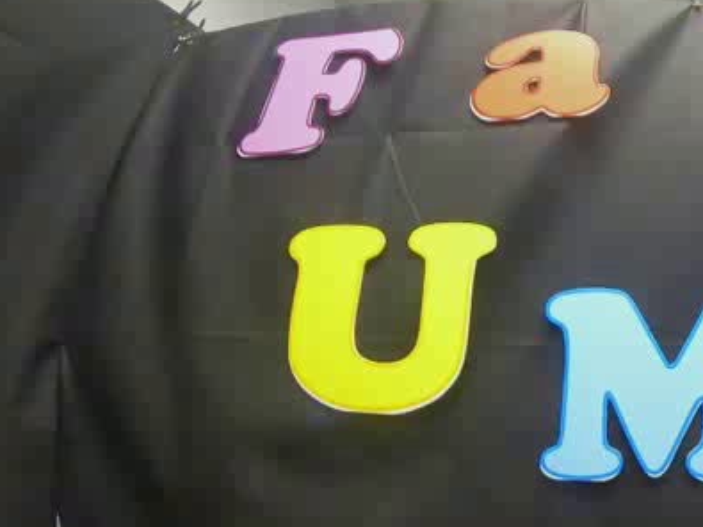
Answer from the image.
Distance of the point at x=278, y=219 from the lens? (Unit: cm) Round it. 102
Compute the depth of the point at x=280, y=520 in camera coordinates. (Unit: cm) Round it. 83
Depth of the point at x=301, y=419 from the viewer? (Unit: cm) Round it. 87
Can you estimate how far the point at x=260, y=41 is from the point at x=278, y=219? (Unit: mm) 565
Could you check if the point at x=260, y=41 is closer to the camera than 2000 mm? Yes
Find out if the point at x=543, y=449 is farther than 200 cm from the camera No
